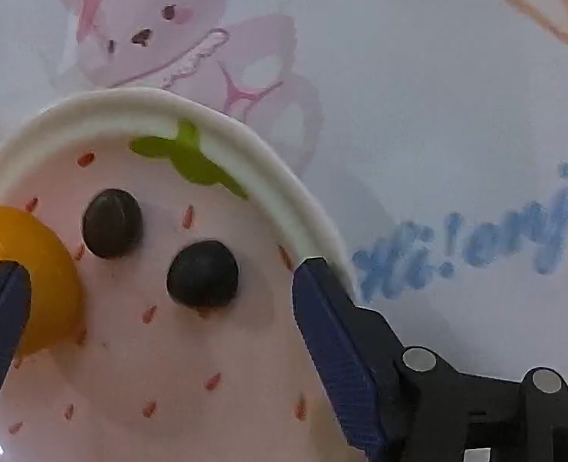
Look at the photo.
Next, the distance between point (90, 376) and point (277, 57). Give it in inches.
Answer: Approx. 5.7 in.
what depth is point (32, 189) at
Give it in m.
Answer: Approx. 0.178 m.
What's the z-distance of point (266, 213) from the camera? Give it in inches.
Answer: Approx. 5.6 in.
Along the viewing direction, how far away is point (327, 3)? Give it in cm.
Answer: Approx. 14.0 cm.
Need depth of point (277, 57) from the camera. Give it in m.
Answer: Approx. 0.148 m.
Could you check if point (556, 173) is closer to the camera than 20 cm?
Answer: Yes.
